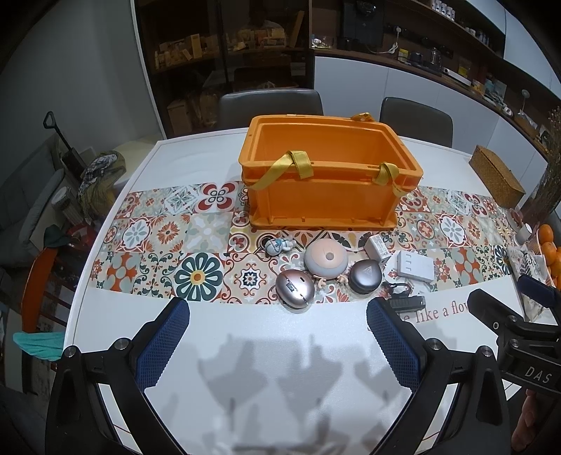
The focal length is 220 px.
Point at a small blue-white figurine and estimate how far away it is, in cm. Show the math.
Pixel: (275, 245)
Endpoints: (265, 250), (294, 240)
Span in pixels = √((294 − 265)² + (250 − 240)²) = 31 px
Real span ≈ 5.3 cm
Depth = focal length × real span ÷ span in pixels = 220 × 5.3 ÷ 31 = 37.6 cm
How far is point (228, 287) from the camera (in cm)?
33.6
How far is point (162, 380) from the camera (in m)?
0.242
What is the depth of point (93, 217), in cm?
117.5
